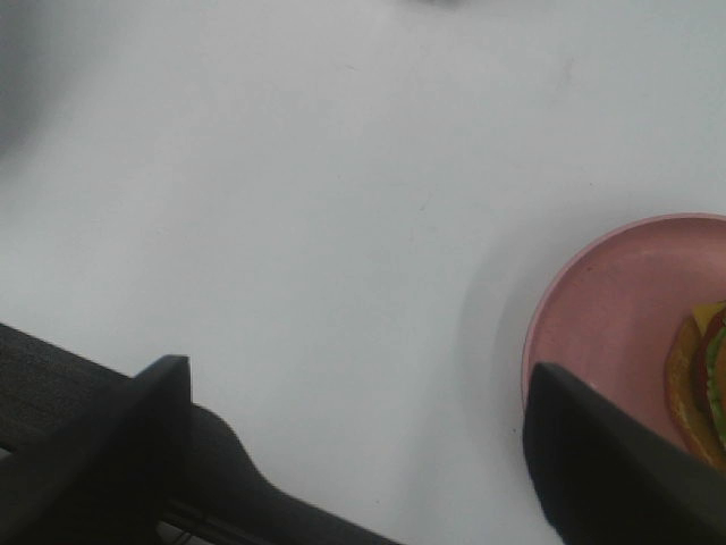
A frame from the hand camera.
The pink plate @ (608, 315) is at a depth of 33.1 cm.
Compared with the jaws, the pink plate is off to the right.
